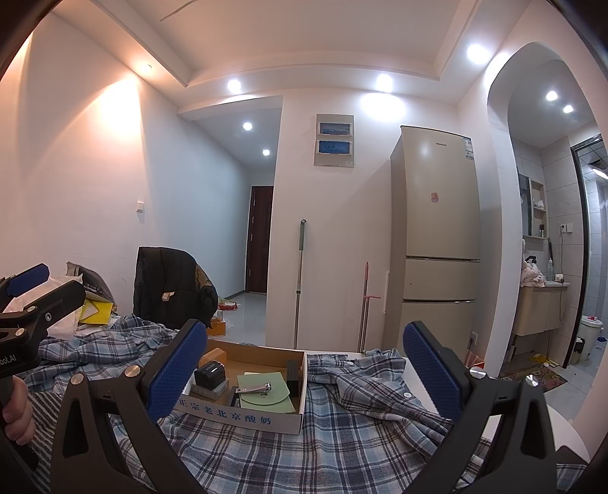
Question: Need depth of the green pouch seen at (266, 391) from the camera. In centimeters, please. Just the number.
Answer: 28.8

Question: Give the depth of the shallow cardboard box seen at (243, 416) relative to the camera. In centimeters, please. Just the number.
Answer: 23.0

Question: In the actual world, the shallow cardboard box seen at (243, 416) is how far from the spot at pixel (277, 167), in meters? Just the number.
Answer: 1.881

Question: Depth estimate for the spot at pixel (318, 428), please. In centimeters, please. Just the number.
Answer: 24.1

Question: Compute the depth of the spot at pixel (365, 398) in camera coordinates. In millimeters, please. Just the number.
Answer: 280

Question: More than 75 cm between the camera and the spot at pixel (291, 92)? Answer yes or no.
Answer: yes

